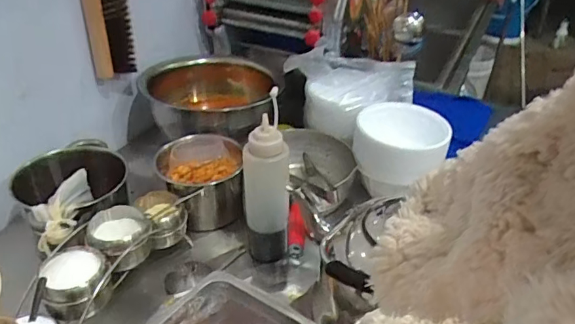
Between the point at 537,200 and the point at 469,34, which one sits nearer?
the point at 537,200

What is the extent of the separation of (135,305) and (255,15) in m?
0.801

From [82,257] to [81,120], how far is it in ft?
1.756

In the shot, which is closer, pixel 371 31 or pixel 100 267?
pixel 100 267

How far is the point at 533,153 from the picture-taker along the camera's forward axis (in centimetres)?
20.9

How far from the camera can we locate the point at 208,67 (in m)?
1.188

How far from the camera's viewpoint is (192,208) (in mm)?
850

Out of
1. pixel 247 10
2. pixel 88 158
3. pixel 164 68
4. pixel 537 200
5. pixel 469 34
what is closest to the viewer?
pixel 537 200

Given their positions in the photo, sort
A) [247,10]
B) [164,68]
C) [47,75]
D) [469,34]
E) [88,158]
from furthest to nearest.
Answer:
1. [469,34]
2. [247,10]
3. [164,68]
4. [47,75]
5. [88,158]

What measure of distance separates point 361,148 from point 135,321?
0.468 m

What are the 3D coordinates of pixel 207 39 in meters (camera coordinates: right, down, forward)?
(-0.190, -0.290, 1.166)

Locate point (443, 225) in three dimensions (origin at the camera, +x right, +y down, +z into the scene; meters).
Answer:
(0.079, 0.033, 0.250)

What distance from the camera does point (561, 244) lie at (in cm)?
19.1

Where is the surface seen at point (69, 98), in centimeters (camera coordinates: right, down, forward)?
(-45.7, -13.3, 103.1)

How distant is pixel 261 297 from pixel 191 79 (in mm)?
675

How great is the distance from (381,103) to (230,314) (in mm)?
534

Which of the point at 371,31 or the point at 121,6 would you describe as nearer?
the point at 121,6

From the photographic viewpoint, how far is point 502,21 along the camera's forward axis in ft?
8.517

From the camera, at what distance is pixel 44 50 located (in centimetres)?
88.8

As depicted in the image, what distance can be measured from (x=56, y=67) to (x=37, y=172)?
0.256m

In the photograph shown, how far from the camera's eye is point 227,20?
1208 mm

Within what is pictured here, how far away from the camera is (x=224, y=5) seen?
1180mm

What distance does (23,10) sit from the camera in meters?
0.736
